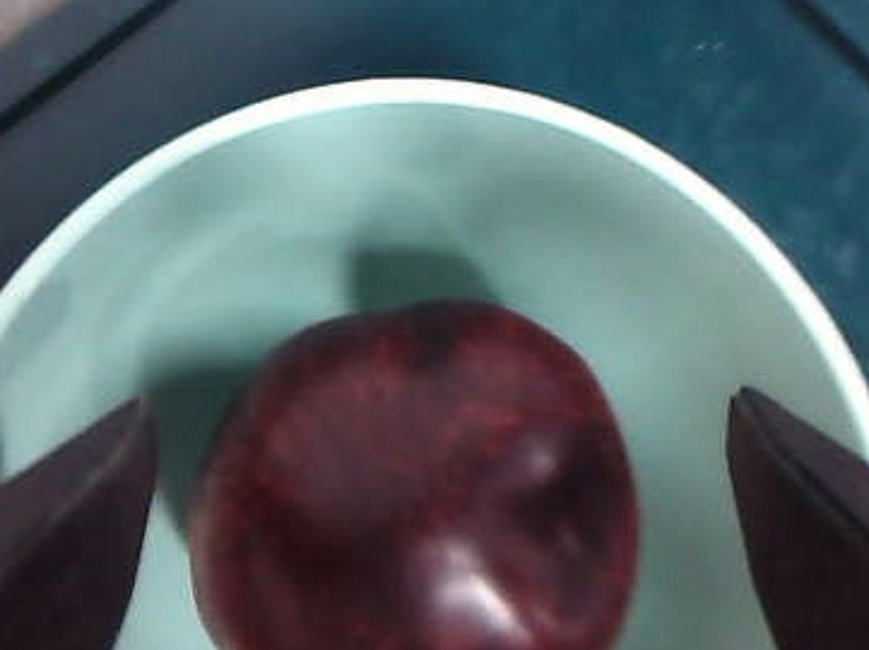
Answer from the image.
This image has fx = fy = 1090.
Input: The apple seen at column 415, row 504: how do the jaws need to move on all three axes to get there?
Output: Left 0.005 m, down 0.011 m, back 0.000 m.
